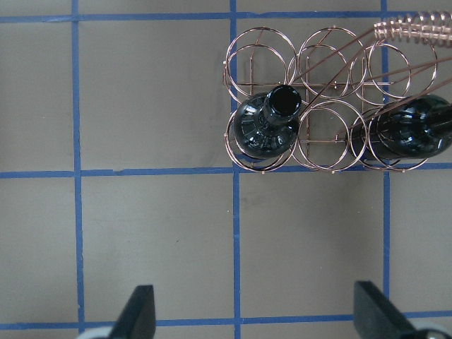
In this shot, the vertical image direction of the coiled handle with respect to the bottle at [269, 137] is up.
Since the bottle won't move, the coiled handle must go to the left in the image to meet it.
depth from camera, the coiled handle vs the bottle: closer
